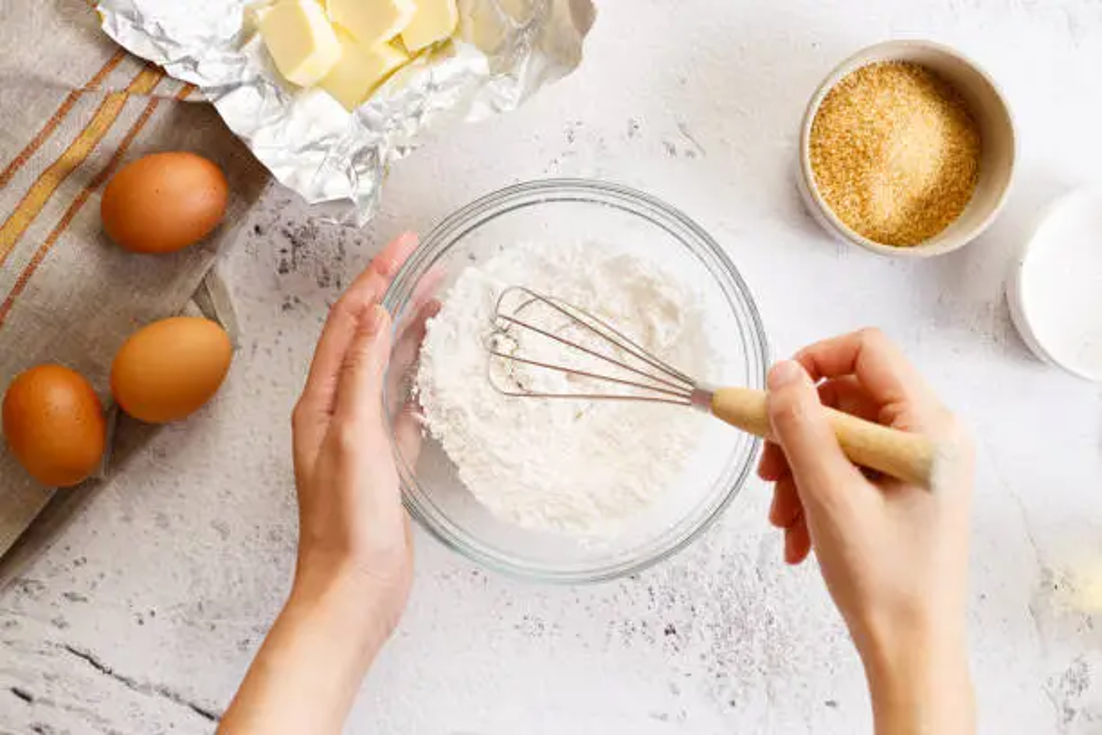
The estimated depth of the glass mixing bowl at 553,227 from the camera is 68.4 cm.
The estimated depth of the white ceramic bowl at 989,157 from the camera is 67.3 cm.
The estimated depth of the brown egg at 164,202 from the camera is 64.0 cm.
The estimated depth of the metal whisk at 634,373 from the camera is 66.4 cm.
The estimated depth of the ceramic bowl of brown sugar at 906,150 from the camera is 66.8 cm.
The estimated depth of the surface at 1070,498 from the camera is 70.2 cm.
